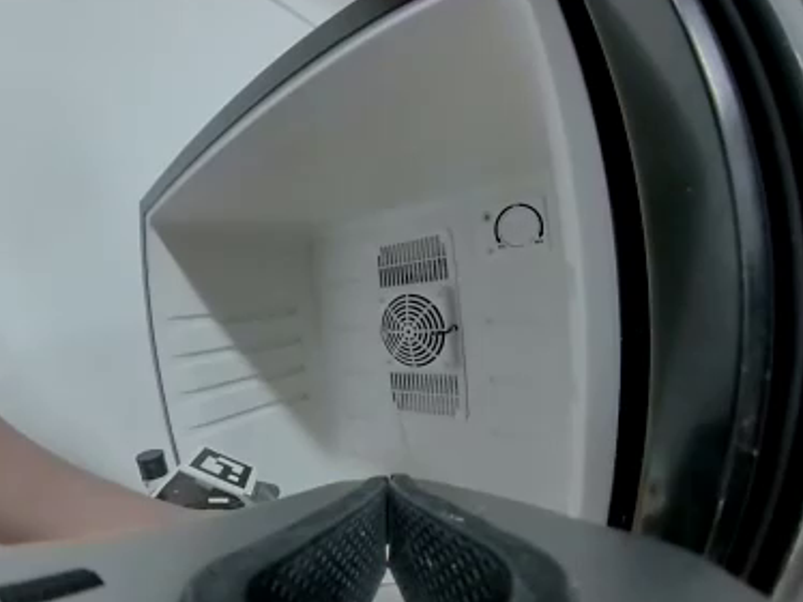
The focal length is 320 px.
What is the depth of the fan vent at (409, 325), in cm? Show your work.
Real size: about 7.5 cm
Endpoints: (389, 305), (437, 354)
Size in the image = sqrt((437 - 389)^2 + (354 - 305)^2) = 69 px
Distance = focal length * real size / size in the image = 320 * 7.5 / 69 = 34.8 cm
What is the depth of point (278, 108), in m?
0.146
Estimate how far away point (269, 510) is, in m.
0.082
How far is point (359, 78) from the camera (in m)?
0.129
